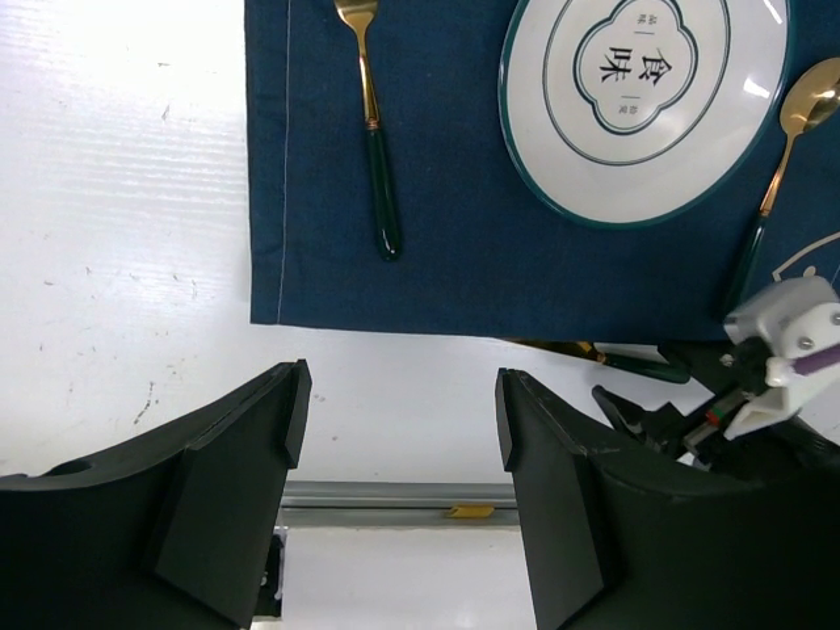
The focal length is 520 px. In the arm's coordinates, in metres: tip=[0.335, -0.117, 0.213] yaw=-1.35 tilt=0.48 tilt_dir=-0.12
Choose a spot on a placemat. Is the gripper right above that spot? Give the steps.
Placemat: pixel (494, 265)
Spot straight below the gripper: (360, 218)
Error right in the picture: about 0.090 m
Error up in the picture: about -0.037 m
Picture right, in the arm's axes = (cos(yaw), sin(yaw)) = (cos(-1.35), sin(-1.35)) = (0.219, -0.976)
Picture up, in the arm's axes = (-sin(yaw), cos(yaw)) = (0.976, 0.219)
Move = error right * picture right + error up * picture up = 0.090 * (0.219, -0.976) + (-0.037) * (0.976, 0.219) = (-0.016, -0.096) m
Goal = tip + move = (0.335, -0.117) + (-0.016, -0.096) = (0.319, -0.213) m
Distance to move = sqrt((-0.016)^2 + (-0.096)^2) = 0.097 m
Lined up (within 0.02 m)? 0.097 >= 0.02, so no
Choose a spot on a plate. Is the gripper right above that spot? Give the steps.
Plate: pixel (634, 101)
Spot straight below the gripper: (360, 218)
Error right in the picture: about 0.172 m
Error up in the picture: about 0.068 m
Picture right, in the arm's axes = (cos(yaw), sin(yaw)) = (cos(-1.35), sin(-1.35)) = (0.219, -0.976)
Picture up, in the arm's axes = (-sin(yaw), cos(yaw)) = (0.976, 0.219)
Move = error right * picture right + error up * picture up = 0.172 * (0.219, -0.976) + 0.068 * (0.976, 0.219) = (0.104, -0.153) m
Goal = tip + move = (0.335, -0.117) + (0.104, -0.153) = (0.439, -0.270) m
Distance to move = sqrt(0.104^2 + (-0.153)^2) = 0.185 m
Lined up (within 0.02 m)? 0.185 >= 0.02, so no
